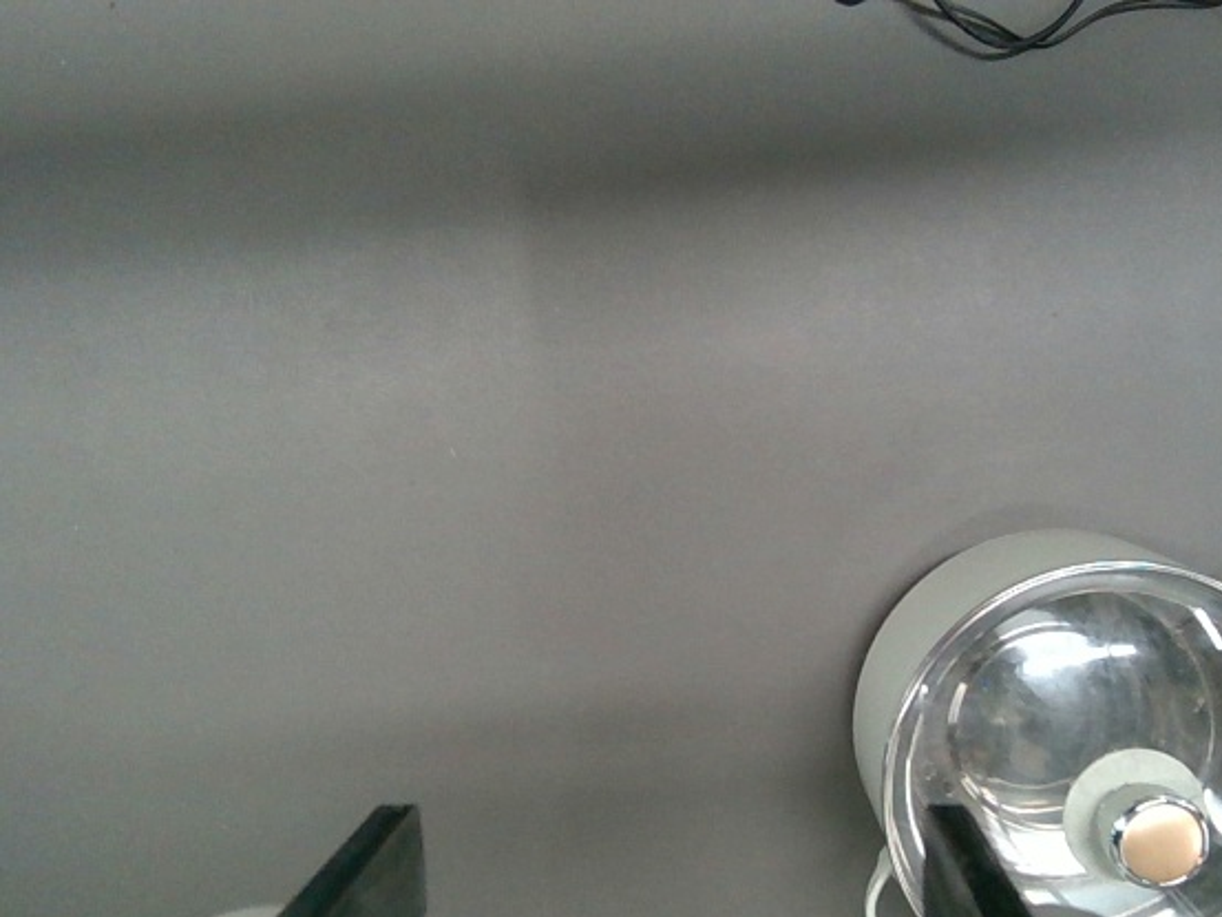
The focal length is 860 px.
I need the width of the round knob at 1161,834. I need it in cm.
Close to 4.3 centimeters.
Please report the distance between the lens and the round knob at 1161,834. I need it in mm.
The depth is 387 millimeters.
